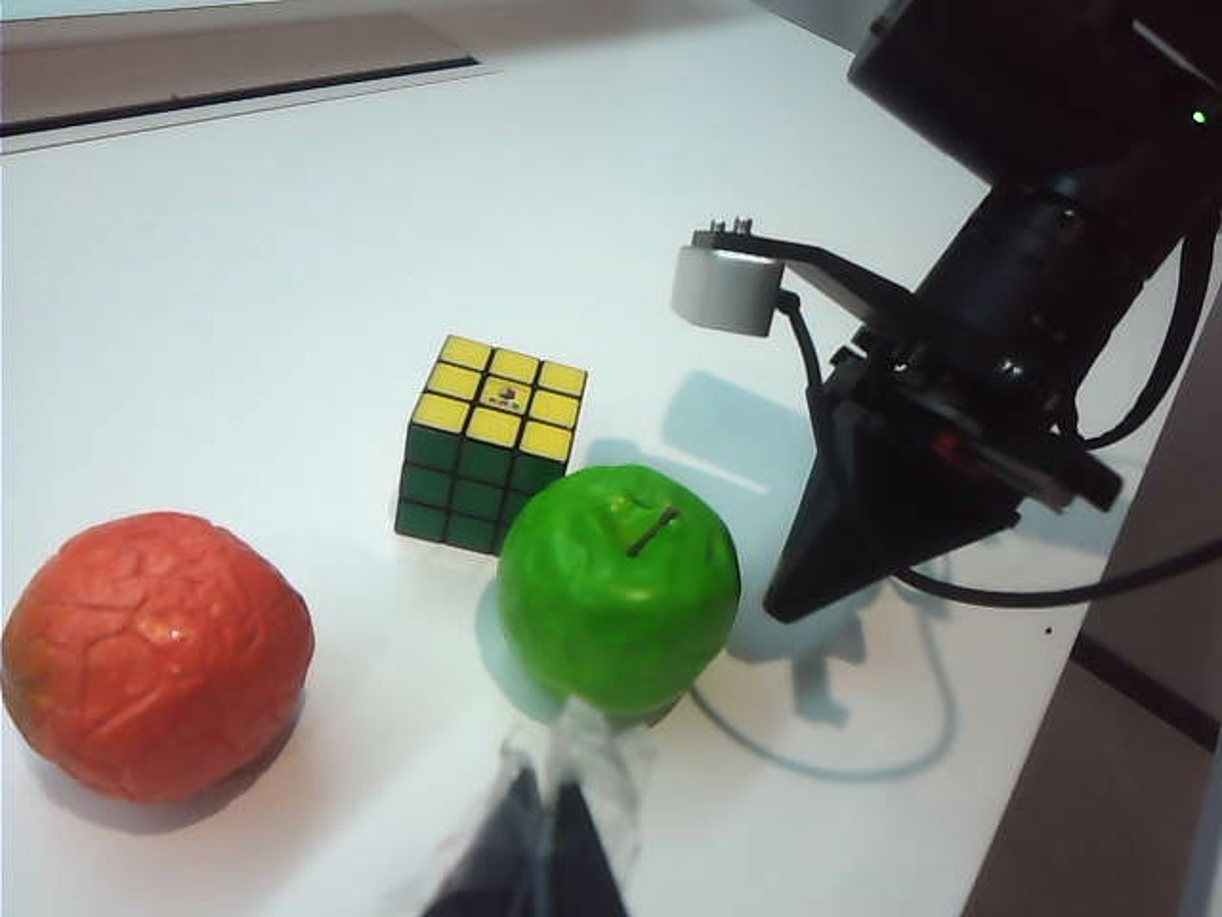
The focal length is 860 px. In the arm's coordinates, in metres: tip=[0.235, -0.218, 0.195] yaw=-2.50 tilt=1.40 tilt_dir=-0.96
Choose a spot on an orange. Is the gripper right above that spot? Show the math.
Orange: pixel (159, 644)
Spot straight below the gripper: below the image
Error right in the image ~ -0.086 m
Error up in the image ~ 0.082 m
Image right, in the arm's axes = (cos(yaw), sin(yaw)) = (cos(-2.50), sin(-2.50)) = (-0.801, -0.598)
Image up, in the arm's axes = (-sin(yaw), cos(yaw)) = (0.598, -0.801)
Move = error right * image right + error up * image up = -0.086 * (-0.801, -0.598) + 0.082 * (0.598, -0.801) = (0.118, -0.014) m
Target = tip + move = (0.235, -0.218) + (0.118, -0.014) = (0.353, -0.232) m
Distance to move = sqrt(0.118**2 + (-0.014)**2) = 0.119 m
Lined up (within 0.02 m)? 0.119 >= 0.02, so no
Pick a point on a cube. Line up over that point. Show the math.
Cube: pixel (493, 419)
Spot straight below the gripper: below the image
Error right in the image ~ -0.022 m
Error up in the image ~ 0.198 m
Image right, in the arm's axes = (cos(yaw), sin(yaw)) = (cos(-2.50), sin(-2.50)) = (-0.801, -0.598)
Image up, in the arm's axes = (-sin(yaw), cos(yaw)) = (0.598, -0.801)
Move = error right * image right + error up * image up = -0.022 * (-0.801, -0.598) + 0.198 * (0.598, -0.801) = (0.136, -0.145) m
Target = tip + move = (0.235, -0.218) + (0.136, -0.145) = (0.371, -0.363) m
Distance to move = sqrt(0.136**2 + (-0.145)**2) = 0.199 m
Lined up before moving (within 0.02 m)? 0.199 >= 0.02, so no
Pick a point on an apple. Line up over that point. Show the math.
Apple: pixel (617, 574)
Spot straight below the gripper: below the image
Error right in the image ~ 0.023 m
Error up in the image ~ 0.126 m
Image right, in the arm's axes = (cos(yaw), sin(yaw)) = (cos(-2.50), sin(-2.50)) = (-0.801, -0.598)
Image up, in the arm's axes = (-sin(yaw), cos(yaw)) = (0.598, -0.801)
Move = error right * image right + error up * image up = 0.023 * (-0.801, -0.598) + 0.126 * (0.598, -0.801) = (0.057, -0.115) m
Target = tip + move = (0.235, -0.218) + (0.057, -0.115) = (0.292, -0.333) m
Distance to move = sqrt(0.057**2 + (-0.115)**2) = 0.128 m
Lined up before moving (within 0.02 m)? 0.128 >= 0.02, so no
